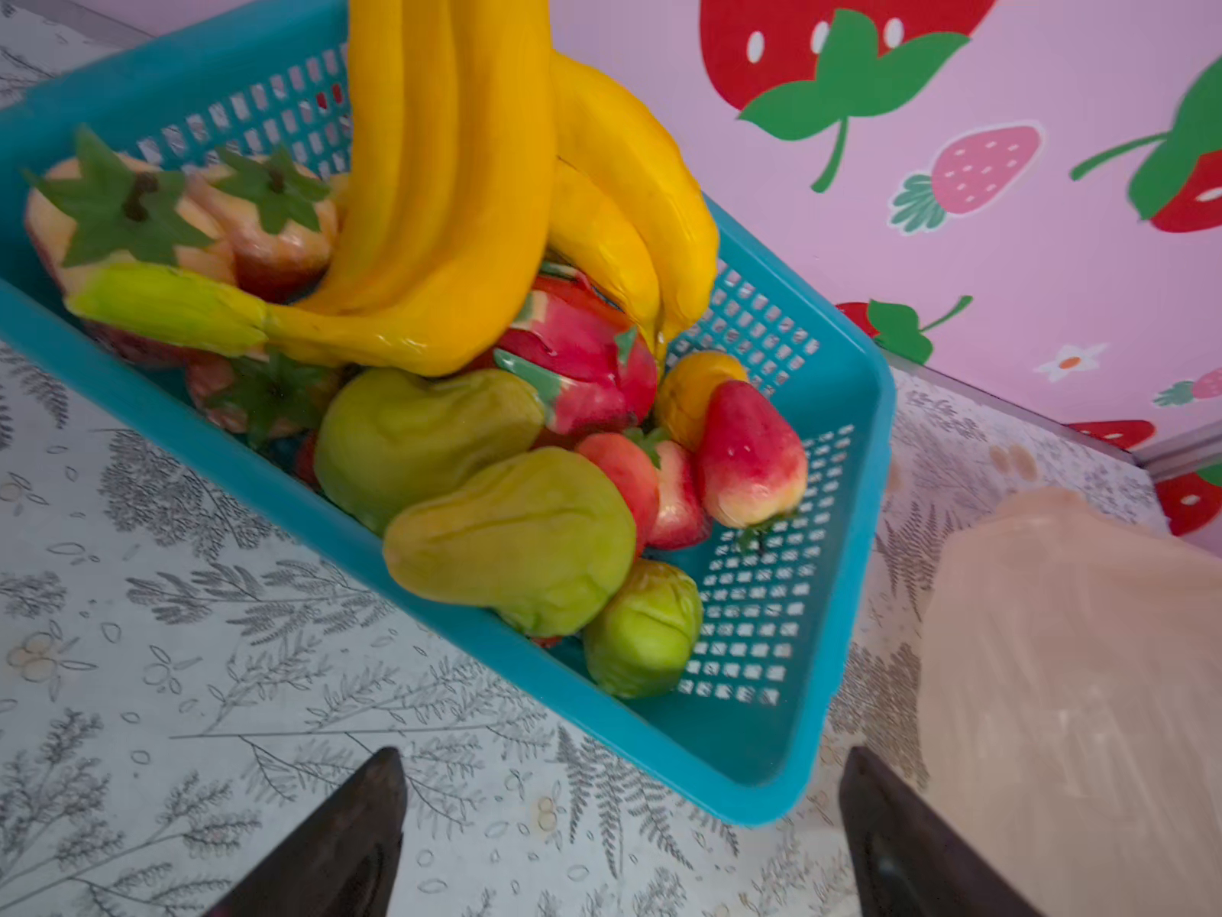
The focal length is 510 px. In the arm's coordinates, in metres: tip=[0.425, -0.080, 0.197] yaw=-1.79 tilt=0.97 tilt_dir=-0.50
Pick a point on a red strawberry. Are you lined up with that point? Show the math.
Red strawberry: at (751, 453)
Where the gripper would land if it went straight down: (474, 759)
Error right in the picture ≈ 0.109 m
Error up in the picture ≈ 0.130 m
Picture right, in the arm's axes = (cos(yaw), sin(yaw)) = (cos(-1.79), sin(-1.79)) = (-0.217, -0.976)
Picture up, in the arm's axes = (-sin(yaw), cos(yaw)) = (0.976, -0.217)
Move = error right × picture right + error up × picture up = 0.109 × (-0.217, -0.976) + 0.130 × (0.976, -0.217) = (0.103, -0.135) m
Goal = tip + move = (0.425, -0.080) + (0.103, -0.135) = (0.528, -0.215) m
Distance to move = √(0.103² + (-0.135)²) = 0.170 m
Lined up (within 0.02 m)? 0.170 ≥ 0.02, so no
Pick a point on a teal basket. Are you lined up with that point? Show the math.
Teal basket: at (243, 81)
Where the gripper would land if it went straight down: (474, 759)
Error right in the picture ≈ -0.140 m
Error up in the picture ≈ 0.246 m
Picture right, in the arm's axes = (cos(yaw), sin(yaw)) = (cos(-1.79), sin(-1.79)) = (-0.217, -0.976)
Picture up, in the arm's axes = (-sin(yaw), cos(yaw)) = (0.976, -0.217)
Move = error right × picture right + error up × picture up = -0.140 × (-0.217, -0.976) + 0.246 × (0.976, -0.217) = (0.270, 0.083) m
Goal = tip + move = (0.425, -0.080) + (0.270, 0.083) = (0.695, 0.003) m
Distance to move = √(0.270² + 0.083²) = 0.282 m
Lined up (within 0.02 m)? 0.282 ≥ 0.02, so no
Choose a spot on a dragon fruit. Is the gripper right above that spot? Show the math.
Dragon fruit: at (573, 345)
Where the gripper would land if it went straight down: (474, 759)
Error right in the picture ≈ 0.012 m
Error up in the picture ≈ 0.162 m
Picture right, in the arm's axes = (cos(yaw), sin(yaw)) = (cos(-1.79), sin(-1.79)) = (-0.217, -0.976)
Picture up, in the arm's axes = (-sin(yaw), cos(yaw)) = (0.976, -0.217)
Move = error right × picture right + error up × picture up = 0.012 × (-0.217, -0.976) + 0.162 × (0.976, -0.217) = (0.156, -0.047) m
Goal = tip + move = (0.425, -0.080) + (0.156, -0.047) = (0.581, -0.127) m
Distance to move = √(0.156² + (-0.047)²) = 0.163 m
Lined up (within 0.02 m)? 0.163 ≥ 0.02, so no
